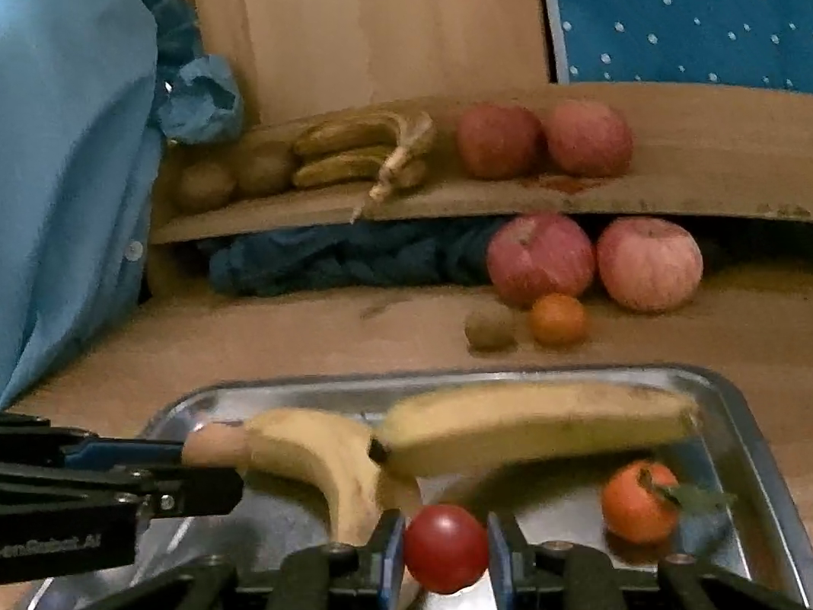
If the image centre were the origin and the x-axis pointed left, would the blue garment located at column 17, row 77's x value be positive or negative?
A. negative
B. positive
B.
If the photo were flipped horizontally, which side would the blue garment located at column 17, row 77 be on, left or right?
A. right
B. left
A.
